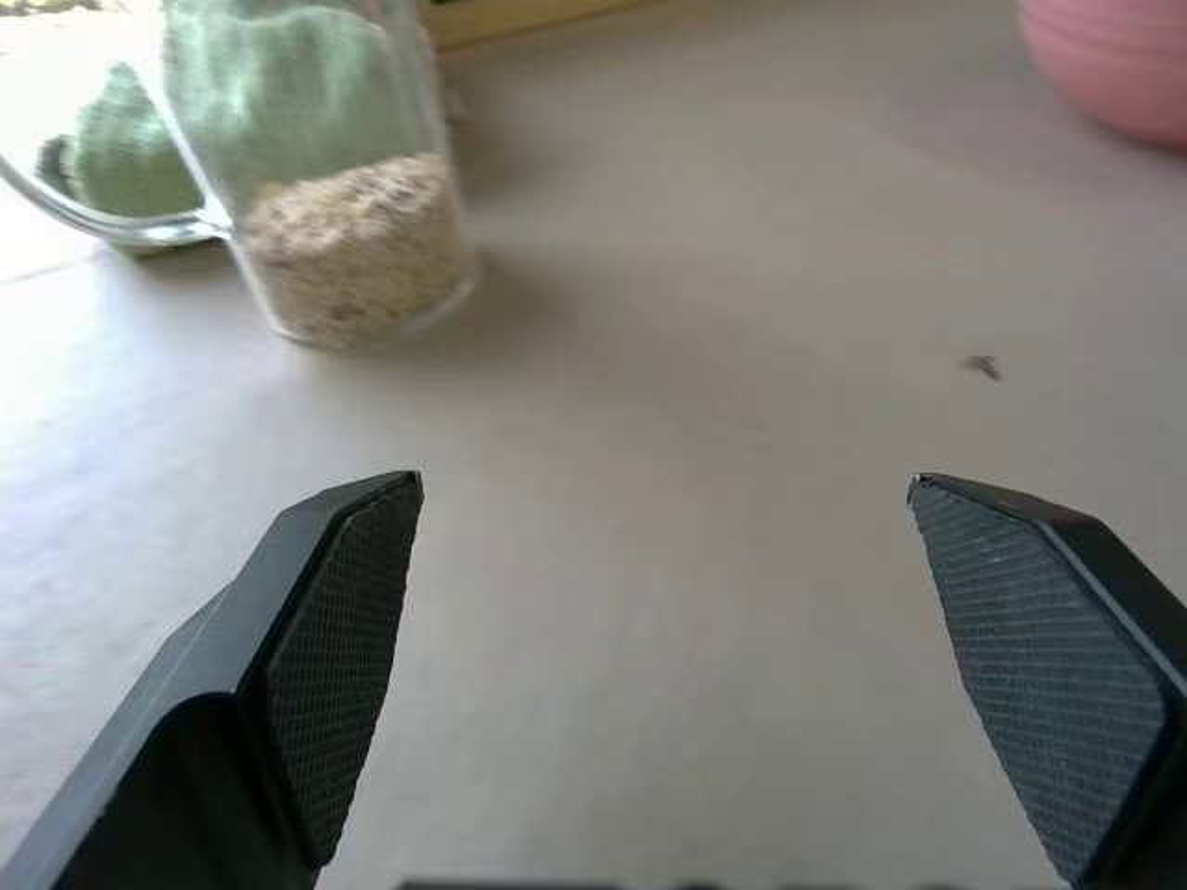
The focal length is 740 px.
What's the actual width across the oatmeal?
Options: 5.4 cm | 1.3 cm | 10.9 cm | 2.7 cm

5.4 cm

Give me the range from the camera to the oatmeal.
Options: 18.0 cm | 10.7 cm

18.0 cm

